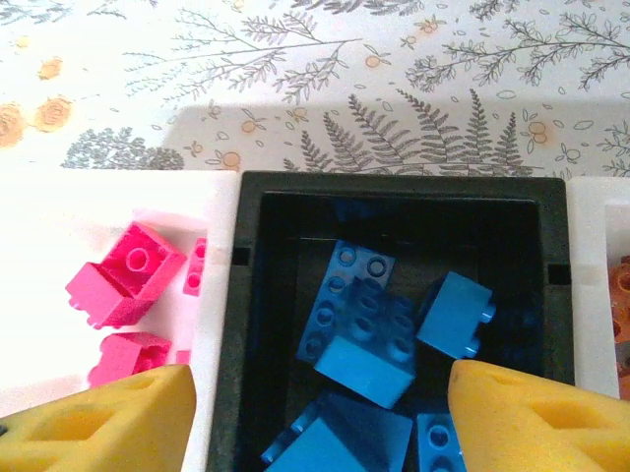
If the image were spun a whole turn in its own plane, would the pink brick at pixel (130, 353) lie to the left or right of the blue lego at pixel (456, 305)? left
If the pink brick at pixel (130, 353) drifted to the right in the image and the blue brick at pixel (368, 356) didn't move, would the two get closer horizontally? yes
